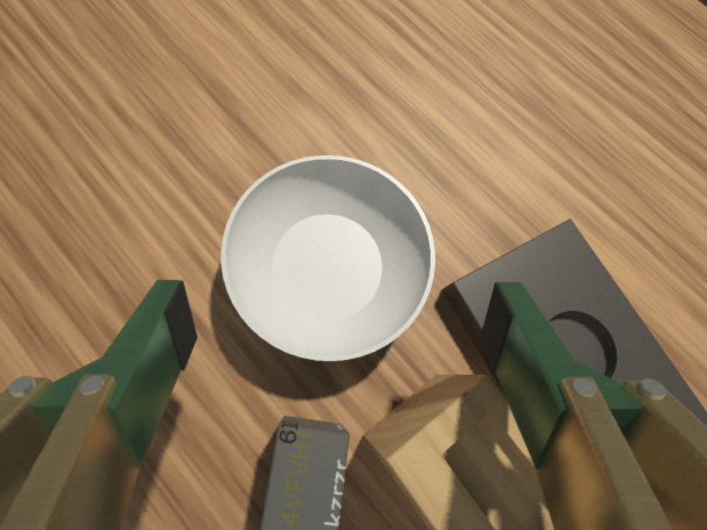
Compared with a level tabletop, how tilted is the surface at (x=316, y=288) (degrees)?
About 0°
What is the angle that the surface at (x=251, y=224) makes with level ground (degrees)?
About 55°
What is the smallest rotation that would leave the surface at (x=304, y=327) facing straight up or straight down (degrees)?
About 44°
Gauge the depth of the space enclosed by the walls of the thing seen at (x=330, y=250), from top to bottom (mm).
About 23 millimeters
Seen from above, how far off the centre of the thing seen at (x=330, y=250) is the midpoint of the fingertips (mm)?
About 29 millimeters
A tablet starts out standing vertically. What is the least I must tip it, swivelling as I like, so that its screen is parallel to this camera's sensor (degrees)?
About 74°
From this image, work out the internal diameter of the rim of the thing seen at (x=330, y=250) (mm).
About 82 millimeters
